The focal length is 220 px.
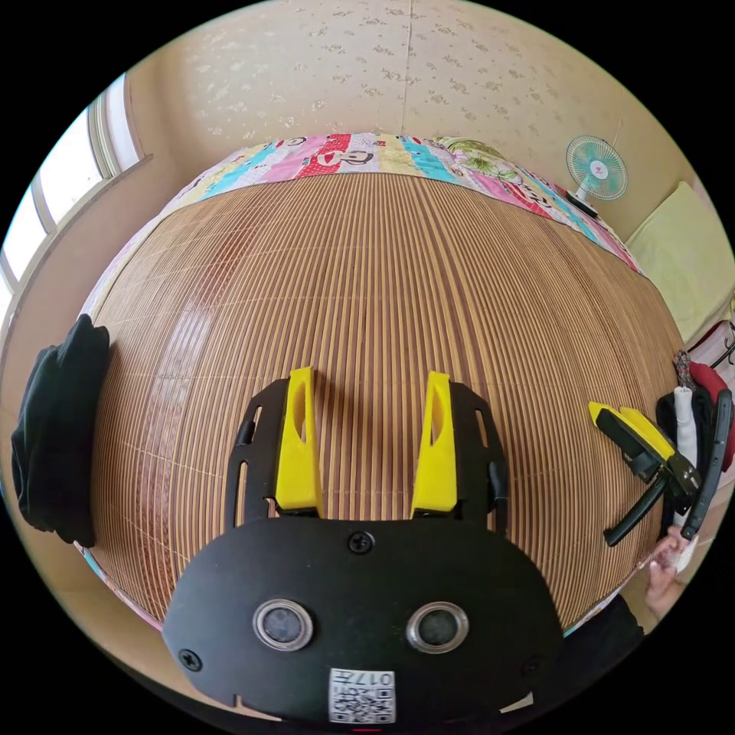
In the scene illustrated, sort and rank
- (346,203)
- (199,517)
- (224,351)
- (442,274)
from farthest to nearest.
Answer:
(346,203), (442,274), (224,351), (199,517)

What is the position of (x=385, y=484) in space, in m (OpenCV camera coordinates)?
(0.011, 0.075, 0.138)

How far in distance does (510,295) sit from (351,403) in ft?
0.74

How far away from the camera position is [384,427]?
0.15 metres

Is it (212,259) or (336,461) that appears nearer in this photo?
(336,461)

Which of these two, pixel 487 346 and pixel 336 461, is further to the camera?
pixel 487 346

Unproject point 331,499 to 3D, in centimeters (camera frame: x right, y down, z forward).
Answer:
(-2.6, 8.4, 13.2)

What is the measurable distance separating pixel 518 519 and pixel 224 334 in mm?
310

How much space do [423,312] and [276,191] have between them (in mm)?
423

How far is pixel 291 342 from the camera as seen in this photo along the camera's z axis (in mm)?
180

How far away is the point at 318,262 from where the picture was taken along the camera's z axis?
0.728ft

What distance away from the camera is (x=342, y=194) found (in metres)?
0.30

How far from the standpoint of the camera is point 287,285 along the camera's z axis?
0.681 ft

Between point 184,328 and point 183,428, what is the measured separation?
0.380 ft

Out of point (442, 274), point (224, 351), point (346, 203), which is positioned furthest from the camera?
point (346, 203)

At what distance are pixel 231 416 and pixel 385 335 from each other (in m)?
0.15

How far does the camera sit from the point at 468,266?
233mm

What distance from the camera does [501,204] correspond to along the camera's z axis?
1.158ft

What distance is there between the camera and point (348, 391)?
16.4 cm

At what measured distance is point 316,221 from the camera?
263mm

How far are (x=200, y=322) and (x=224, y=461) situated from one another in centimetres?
15.3

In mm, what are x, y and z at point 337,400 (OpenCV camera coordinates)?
(-25, 18, 161)

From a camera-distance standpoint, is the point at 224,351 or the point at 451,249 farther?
the point at 451,249
